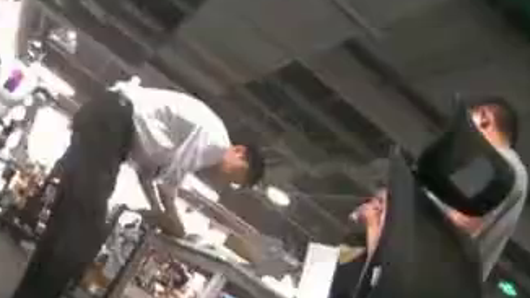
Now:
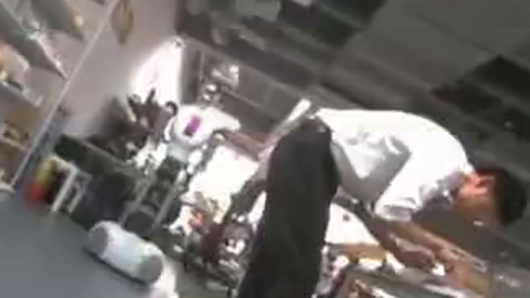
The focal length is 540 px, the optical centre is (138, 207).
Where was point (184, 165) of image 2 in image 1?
[2, 119]
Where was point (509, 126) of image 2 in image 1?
[301, 125]
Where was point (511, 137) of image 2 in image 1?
[301, 136]
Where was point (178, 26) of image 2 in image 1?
out of view
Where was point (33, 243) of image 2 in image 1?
out of view
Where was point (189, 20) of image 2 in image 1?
out of view
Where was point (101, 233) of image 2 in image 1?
out of view
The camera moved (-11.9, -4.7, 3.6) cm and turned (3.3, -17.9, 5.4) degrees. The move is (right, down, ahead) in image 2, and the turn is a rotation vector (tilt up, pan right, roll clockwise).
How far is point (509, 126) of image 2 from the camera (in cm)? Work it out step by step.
Same point in image 1: (301, 125)
Lens distortion: too large to triangulate
Depth ≈ 540.6 cm
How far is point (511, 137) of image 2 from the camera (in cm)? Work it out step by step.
Same point in image 1: (301, 136)
Lens distortion: too large to triangulate
Depth ≈ 554.8 cm
